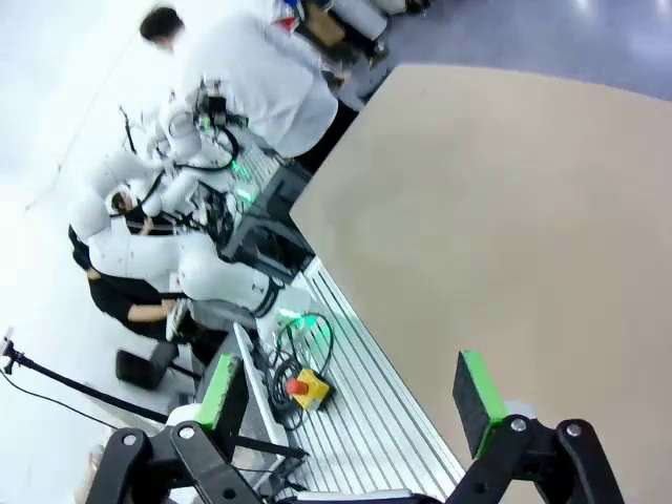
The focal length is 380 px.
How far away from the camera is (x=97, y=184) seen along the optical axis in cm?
77.0

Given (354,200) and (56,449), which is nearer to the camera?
(354,200)

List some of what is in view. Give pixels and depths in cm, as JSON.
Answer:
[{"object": "tan table", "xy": [526, 231], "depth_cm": 51.6}, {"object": "ribbed metal base plate", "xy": [357, 410], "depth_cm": 80.6}]

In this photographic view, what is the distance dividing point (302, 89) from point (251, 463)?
49.42 inches

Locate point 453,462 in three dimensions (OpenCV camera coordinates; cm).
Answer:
(20.3, 35.5, 57.9)

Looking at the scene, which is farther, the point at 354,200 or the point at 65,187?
the point at 65,187

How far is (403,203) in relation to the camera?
774 millimetres

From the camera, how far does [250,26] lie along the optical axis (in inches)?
46.27

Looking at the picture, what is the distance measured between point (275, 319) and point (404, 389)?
0.470 metres

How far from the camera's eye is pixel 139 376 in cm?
287.3

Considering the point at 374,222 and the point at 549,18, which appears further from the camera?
the point at 549,18

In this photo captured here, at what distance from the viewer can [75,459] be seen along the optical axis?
85.44 inches

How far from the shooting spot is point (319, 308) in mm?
1090

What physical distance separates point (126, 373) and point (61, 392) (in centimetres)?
63.2

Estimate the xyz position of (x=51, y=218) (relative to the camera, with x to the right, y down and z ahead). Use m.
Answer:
(-3.243, -0.462, 3.453)

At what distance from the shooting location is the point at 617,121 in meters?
0.446

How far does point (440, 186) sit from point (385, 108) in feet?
1.425

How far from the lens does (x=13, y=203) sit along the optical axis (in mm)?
3101
